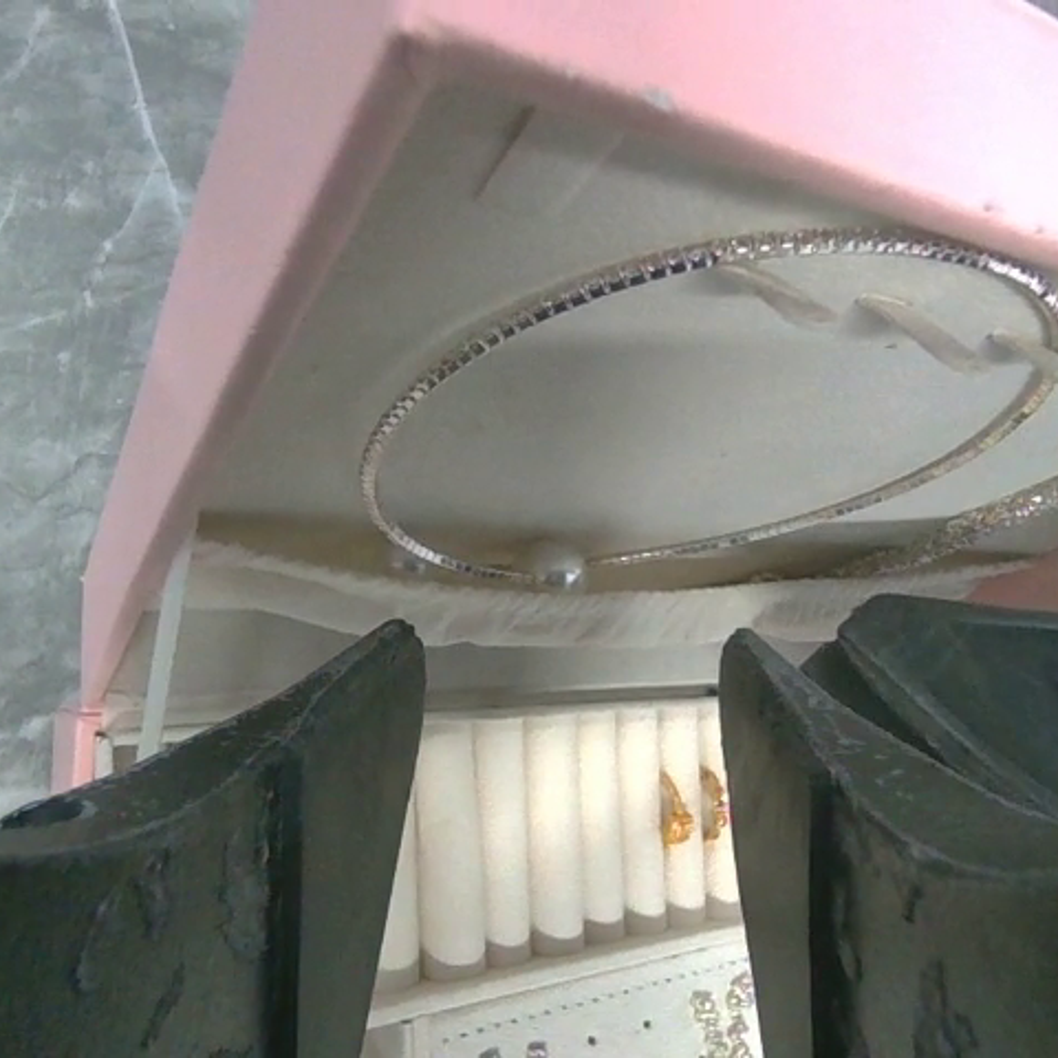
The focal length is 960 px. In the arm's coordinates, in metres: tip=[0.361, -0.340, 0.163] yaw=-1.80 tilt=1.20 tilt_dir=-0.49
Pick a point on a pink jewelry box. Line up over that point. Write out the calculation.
Pink jewelry box: pixel (477, 148)
Where the gripper would land: (291, 692)
Gap right in the picture ≈ -0.052 m (measured parallel to the ground, though from here the point appears right of the landing spot)
Gap up in the picture ≈ 0.026 m
Picture right, in the arm's axes = (cos(yaw), sin(yaw)) = (cos(-1.80), sin(-1.80)) = (-0.227, -0.974)
Picture up, in the arm's axes = (-sin(yaw), cos(yaw)) = (0.974, -0.227)
Move = gap right · picture right + gap up · picture up = -0.052 · (-0.227, -0.974) + 0.026 · (0.974, -0.227) = (0.037, 0.045) m
Target = tip + move = (0.361, -0.340) + (0.037, 0.045) = (0.398, -0.295) m
Distance to move = √(0.037² + 0.045²) = 0.058 m
Lined up already (within 0.02 m)? 0.058 ≥ 0.02, so no
